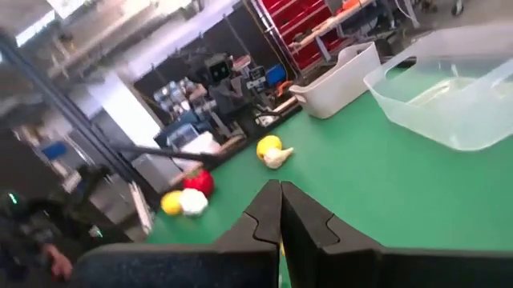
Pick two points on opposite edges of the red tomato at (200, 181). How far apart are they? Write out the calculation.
Physical size: about 6.1 cm
Edges: (189, 176), (213, 187)
Apparent size = sqrt((213 - 189)^2 + (187 - 176)^2) = 26 px
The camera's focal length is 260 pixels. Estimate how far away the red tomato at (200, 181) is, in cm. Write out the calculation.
Depth = focal length * physical size / apparent size = 260 * 6.1 / 26 = 61.0 cm
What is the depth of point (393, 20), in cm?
369.0
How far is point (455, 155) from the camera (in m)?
0.30
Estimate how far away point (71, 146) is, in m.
3.83
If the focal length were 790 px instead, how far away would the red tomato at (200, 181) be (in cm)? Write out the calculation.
Depth = focal length * physical size / apparent size = 790 * 6.1 / 26 = 185.3 cm
